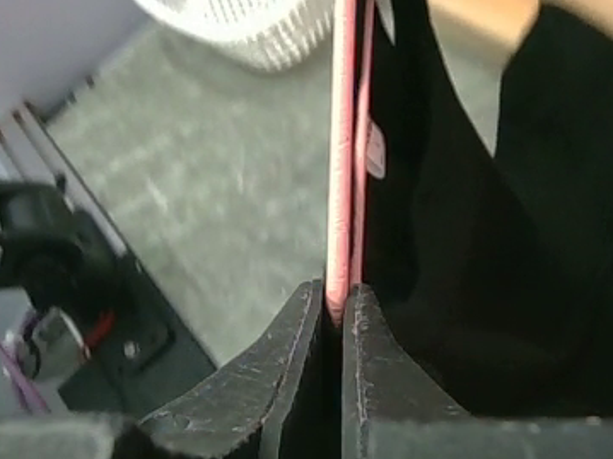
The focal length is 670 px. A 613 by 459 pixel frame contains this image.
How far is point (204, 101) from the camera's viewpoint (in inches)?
28.23

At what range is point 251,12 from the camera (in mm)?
738

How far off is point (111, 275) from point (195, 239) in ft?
0.268

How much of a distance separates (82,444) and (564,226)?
1.599 feet

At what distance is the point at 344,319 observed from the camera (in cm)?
12.1

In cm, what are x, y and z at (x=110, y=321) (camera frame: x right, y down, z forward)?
(-17.9, 8.4, 63.1)

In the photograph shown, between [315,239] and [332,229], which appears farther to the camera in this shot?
[315,239]

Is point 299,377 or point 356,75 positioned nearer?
point 299,377

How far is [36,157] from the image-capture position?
2.538 ft

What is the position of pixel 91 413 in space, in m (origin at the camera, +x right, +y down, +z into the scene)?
(-0.187, 0.161, 0.605)

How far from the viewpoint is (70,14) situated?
0.790 m

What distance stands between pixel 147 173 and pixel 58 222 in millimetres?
162

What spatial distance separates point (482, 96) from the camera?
59.0cm

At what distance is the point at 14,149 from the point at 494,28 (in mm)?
554

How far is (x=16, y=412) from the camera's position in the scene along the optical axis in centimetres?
63.8

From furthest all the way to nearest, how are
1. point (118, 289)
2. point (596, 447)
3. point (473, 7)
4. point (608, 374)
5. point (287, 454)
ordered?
1. point (118, 289)
2. point (473, 7)
3. point (608, 374)
4. point (287, 454)
5. point (596, 447)

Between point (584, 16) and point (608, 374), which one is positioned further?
point (584, 16)

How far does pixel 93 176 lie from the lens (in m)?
0.734

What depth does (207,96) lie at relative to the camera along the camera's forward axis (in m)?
0.717

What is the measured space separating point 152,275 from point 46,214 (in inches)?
4.99

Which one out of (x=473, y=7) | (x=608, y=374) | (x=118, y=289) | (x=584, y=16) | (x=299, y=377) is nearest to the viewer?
(x=299, y=377)

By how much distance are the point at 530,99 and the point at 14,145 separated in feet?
1.910

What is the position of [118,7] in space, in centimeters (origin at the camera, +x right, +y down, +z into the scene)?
(-22.5, -26.7, 81.8)
